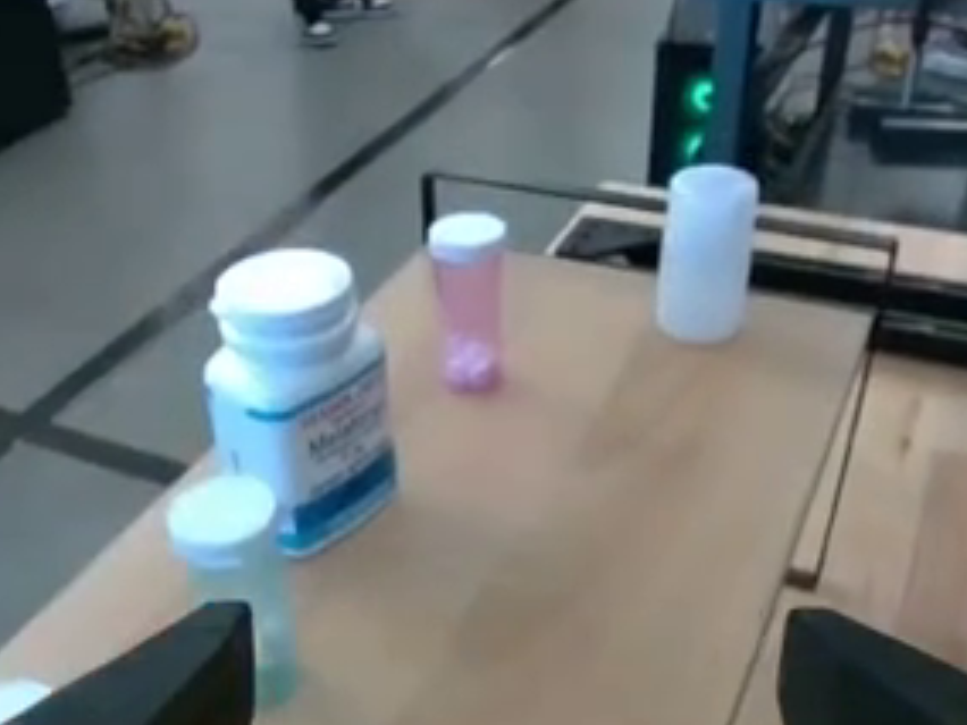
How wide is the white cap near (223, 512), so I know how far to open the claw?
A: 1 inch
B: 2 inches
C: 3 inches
A
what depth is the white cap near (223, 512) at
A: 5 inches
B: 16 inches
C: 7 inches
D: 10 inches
D
